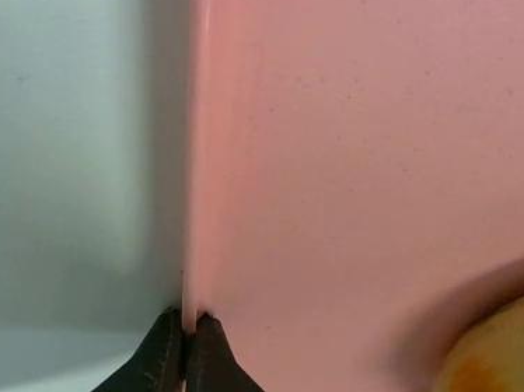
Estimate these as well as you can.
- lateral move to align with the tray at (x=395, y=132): Right: 0.048 m
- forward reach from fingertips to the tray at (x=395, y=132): 0.020 m
